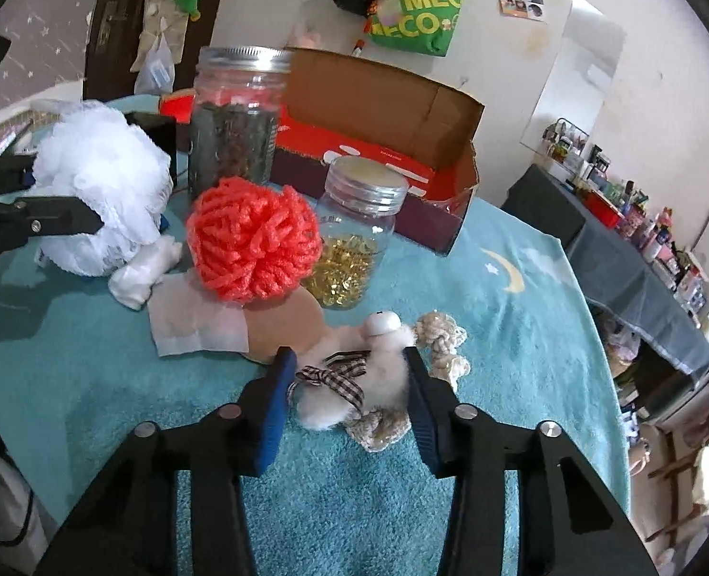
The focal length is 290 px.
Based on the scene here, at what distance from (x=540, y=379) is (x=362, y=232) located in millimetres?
164

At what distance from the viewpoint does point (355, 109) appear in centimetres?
42.1

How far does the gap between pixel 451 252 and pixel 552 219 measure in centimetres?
71.8

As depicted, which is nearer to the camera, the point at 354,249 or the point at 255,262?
the point at 255,262

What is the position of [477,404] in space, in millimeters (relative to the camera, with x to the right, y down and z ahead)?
(69, 66, 147)

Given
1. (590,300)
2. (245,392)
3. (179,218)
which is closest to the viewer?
(245,392)

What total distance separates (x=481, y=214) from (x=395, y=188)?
0.295 m

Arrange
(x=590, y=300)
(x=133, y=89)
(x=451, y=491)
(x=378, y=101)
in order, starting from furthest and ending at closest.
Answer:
(x=133, y=89) > (x=590, y=300) > (x=378, y=101) > (x=451, y=491)

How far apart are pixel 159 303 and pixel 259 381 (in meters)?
0.072

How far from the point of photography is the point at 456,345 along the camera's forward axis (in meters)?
0.148

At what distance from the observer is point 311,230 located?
119mm

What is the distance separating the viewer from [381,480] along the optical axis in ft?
0.345

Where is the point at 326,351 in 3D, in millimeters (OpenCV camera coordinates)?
(-12, 27, 125)

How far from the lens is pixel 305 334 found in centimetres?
14.2

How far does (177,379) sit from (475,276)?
235 mm

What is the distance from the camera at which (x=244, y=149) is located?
148mm

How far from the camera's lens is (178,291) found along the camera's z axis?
129 millimetres

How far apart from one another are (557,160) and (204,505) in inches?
56.38

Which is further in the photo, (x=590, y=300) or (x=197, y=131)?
(x=590, y=300)

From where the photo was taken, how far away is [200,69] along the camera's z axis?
11.0 cm

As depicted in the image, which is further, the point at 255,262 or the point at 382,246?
the point at 382,246

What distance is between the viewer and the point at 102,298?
122mm

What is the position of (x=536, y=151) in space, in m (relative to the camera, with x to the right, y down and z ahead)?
(0.819, -0.597, 1.027)
